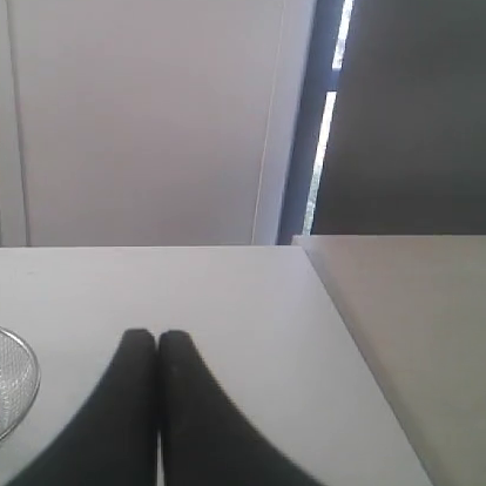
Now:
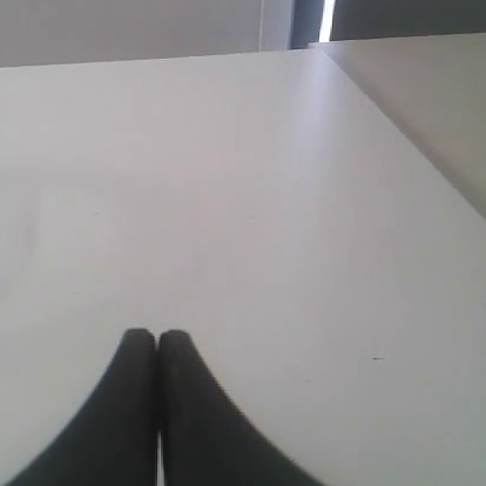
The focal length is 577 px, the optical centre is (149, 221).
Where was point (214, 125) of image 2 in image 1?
[214, 319]
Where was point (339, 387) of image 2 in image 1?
out of view
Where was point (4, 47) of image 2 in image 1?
[45, 199]
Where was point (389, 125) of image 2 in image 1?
[344, 328]
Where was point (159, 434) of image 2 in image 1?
on the gripper
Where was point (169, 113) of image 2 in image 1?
[181, 305]
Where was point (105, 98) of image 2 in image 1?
[132, 286]
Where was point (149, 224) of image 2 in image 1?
hidden
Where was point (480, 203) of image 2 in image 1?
[401, 407]
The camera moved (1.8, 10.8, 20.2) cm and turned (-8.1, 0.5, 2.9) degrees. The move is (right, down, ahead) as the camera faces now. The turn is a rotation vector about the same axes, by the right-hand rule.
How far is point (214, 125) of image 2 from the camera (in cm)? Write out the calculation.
Match in image 1: (214, 319)
Lens distortion: small
With the camera's turn undone = (214, 319) rotated by (8.1, -0.5, -2.9) degrees = (211, 233)
Shift in y = 233 - 125 = 108 px
Pixels from centre = 233 - 221 = 12 px
Depth = (focal length * move down - pixels from centre * move ahead) / shift = (577 * 10.8 - 12 * 20.2) / 108 = (6231.6 - 242.4) / 108 = 5989.2 / 108 = 55.5 cm
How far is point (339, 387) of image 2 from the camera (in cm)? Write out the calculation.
Match in image 1: out of view, so can't triangulate
Depth by eye: about 29.9 cm
